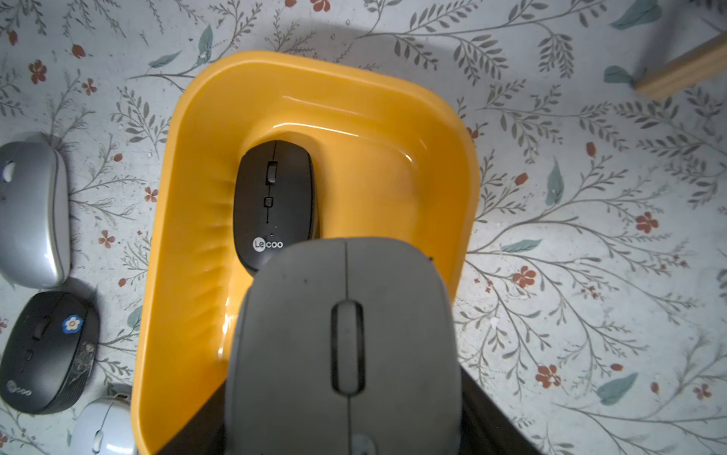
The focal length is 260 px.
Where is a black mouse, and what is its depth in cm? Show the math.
Pixel: (276, 209)
Endpoints: (233, 210), (315, 202)
Size in the image = sqrt((315 - 233)^2 + (210 - 202)^2) = 82 px
Actual size: about 5.7 cm
Distance from the camera = focal length * actual size / size in the image = 260 * 5.7 / 82 = 18.1 cm
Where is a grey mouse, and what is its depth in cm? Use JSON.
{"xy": [49, 237], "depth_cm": 19.7}
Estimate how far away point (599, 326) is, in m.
0.196
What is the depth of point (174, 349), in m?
0.168
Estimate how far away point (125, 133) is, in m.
0.208
